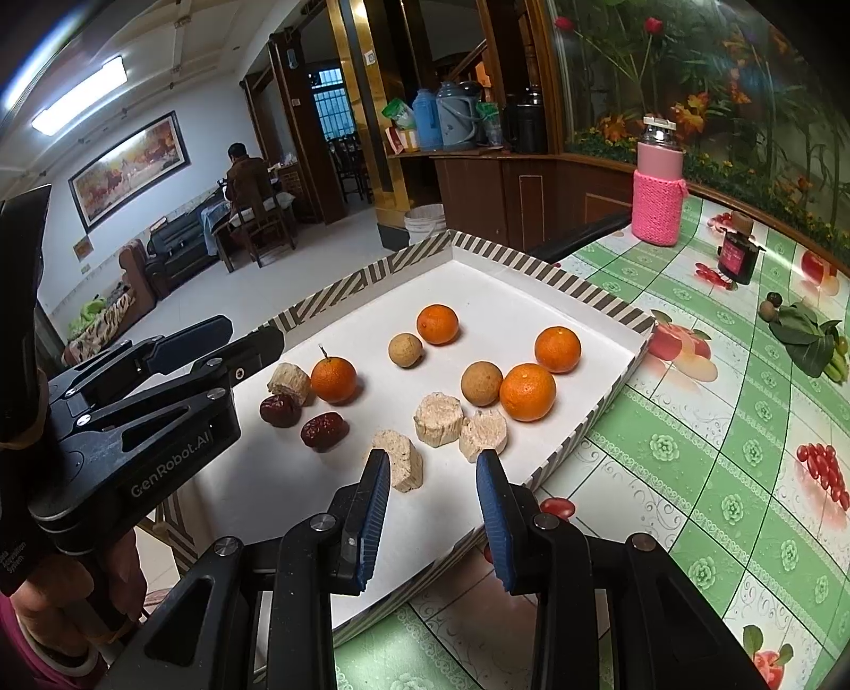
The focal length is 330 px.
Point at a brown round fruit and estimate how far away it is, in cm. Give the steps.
Location: (482, 377)
Edges: (475, 405), (486, 361)
Size in the image = √((486 - 475)² + (405 - 361)²) = 45 px
Physical size ≈ 2.7 cm
Distance from the camera = focal length × physical size / size in the image = 330 × 2.7 / 45 = 19.8 cm
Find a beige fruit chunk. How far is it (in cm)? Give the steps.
Location: (438, 417)
Edges: (429, 445), (447, 396)
Size in the image = √((447 - 429)² + (445 - 396)²) = 52 px
Physical size ≈ 3.1 cm
Distance from the camera = focal length × physical size / size in the image = 330 × 3.1 / 52 = 19.7 cm
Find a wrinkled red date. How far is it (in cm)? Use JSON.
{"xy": [325, 430], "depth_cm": 19.3}
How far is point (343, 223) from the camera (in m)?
3.129
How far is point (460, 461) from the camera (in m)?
0.181
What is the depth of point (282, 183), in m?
3.167
